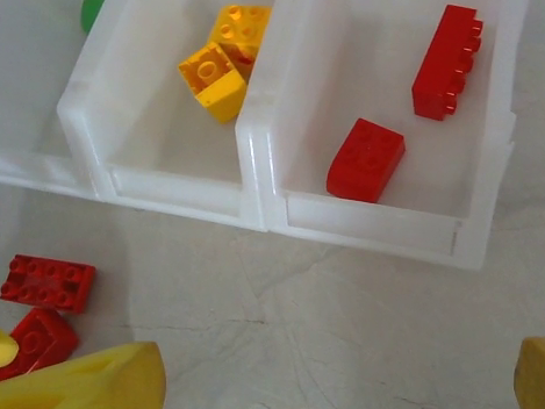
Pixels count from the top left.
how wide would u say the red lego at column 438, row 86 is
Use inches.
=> 1.1 inches
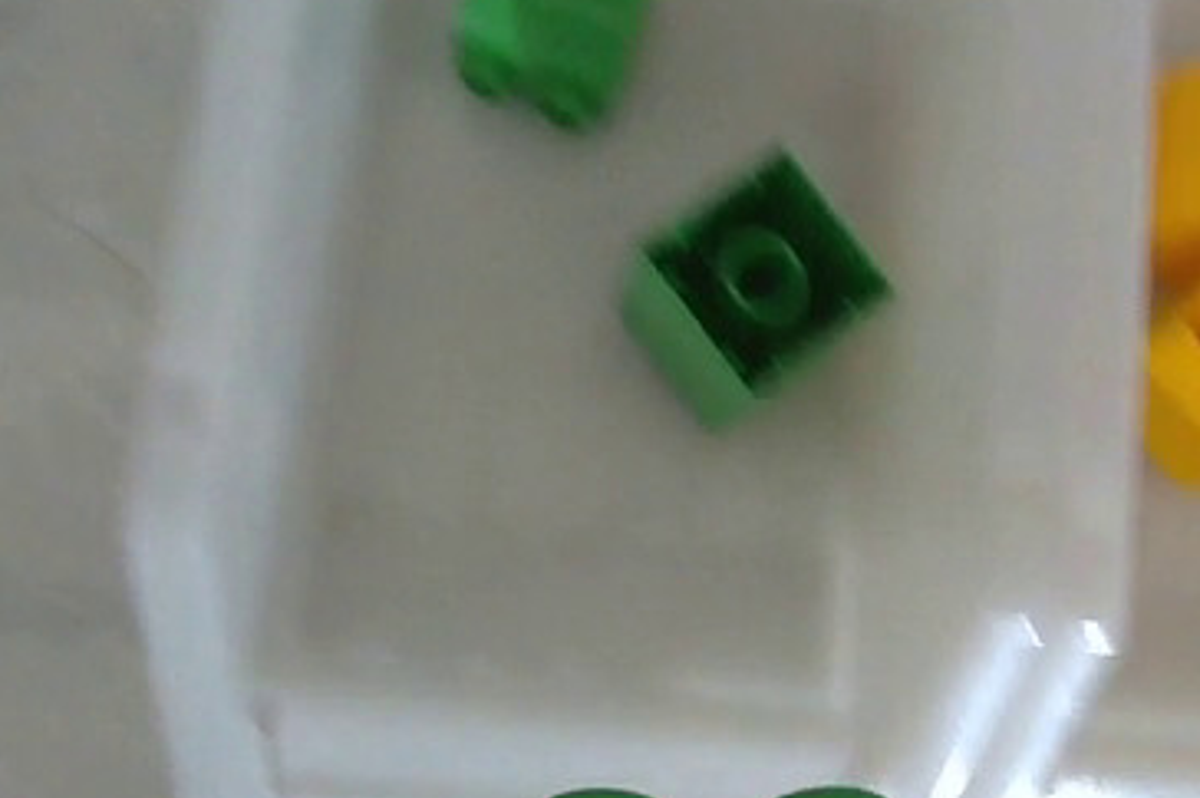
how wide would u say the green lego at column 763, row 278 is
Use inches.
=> 1.2 inches
